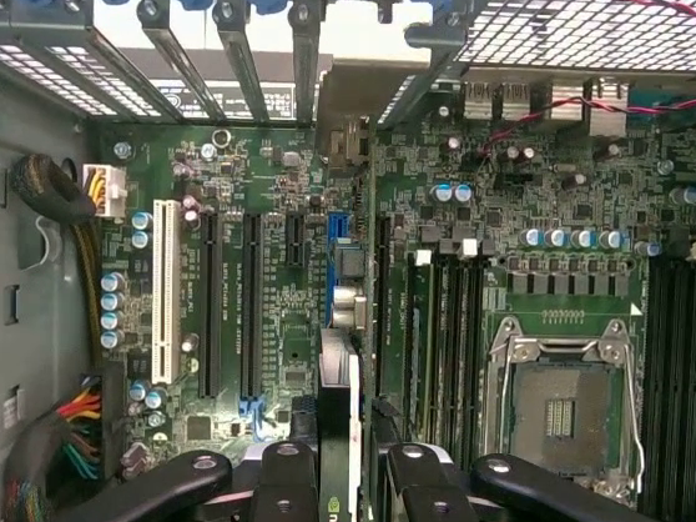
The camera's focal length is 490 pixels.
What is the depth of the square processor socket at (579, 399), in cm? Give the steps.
True size ≈ 7.8 cm
Endpoints: (485, 397), (638, 401)
Size in pixels = √((638 - 485)² + (401 - 397)²) = 153 px
Depth = focal length · true size / size in pixels = 490 · 7.8 / 153 = 25.0 cm
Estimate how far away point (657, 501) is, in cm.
25.0
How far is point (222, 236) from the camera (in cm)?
23.9
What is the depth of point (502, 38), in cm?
17.8
